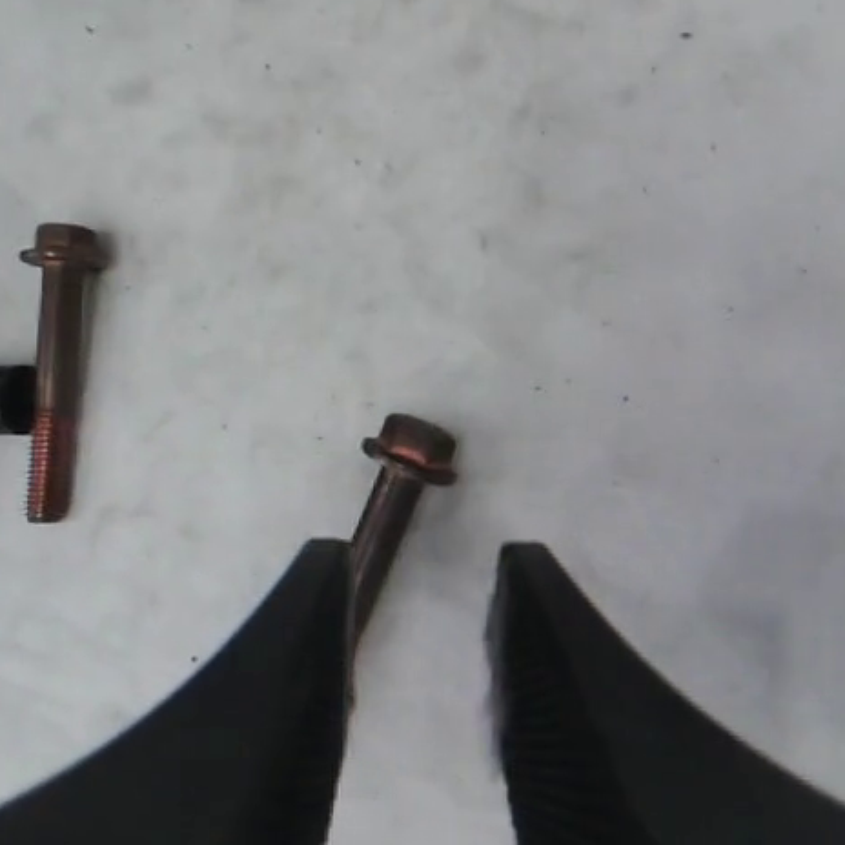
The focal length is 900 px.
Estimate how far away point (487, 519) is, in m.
0.184
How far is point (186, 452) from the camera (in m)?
0.214
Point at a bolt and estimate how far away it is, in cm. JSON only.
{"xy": [68, 254], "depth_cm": 22.0}
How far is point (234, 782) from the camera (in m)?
0.066
